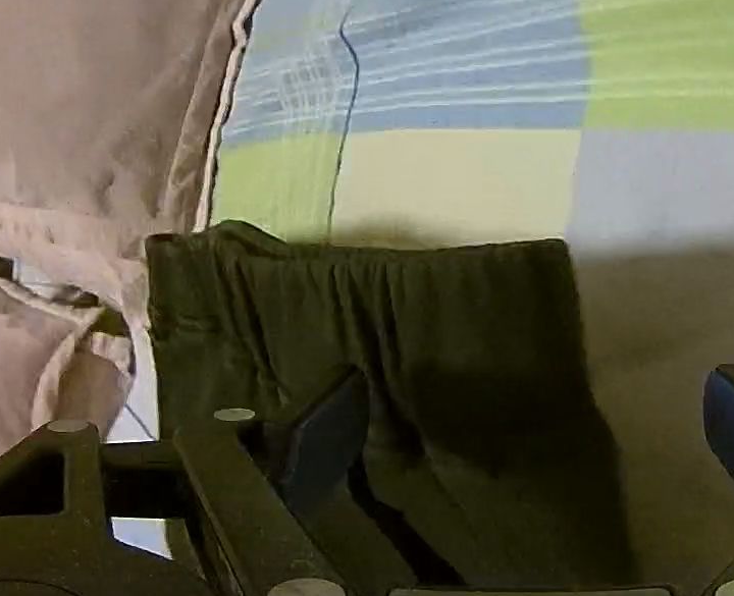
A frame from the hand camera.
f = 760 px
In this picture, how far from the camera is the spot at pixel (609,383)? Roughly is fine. 19 cm
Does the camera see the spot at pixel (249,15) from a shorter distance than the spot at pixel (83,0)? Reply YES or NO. YES
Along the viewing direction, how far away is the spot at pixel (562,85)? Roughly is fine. 21 cm
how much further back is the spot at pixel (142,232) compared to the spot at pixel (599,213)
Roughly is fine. 34 cm
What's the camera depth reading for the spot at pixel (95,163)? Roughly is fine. 55 cm
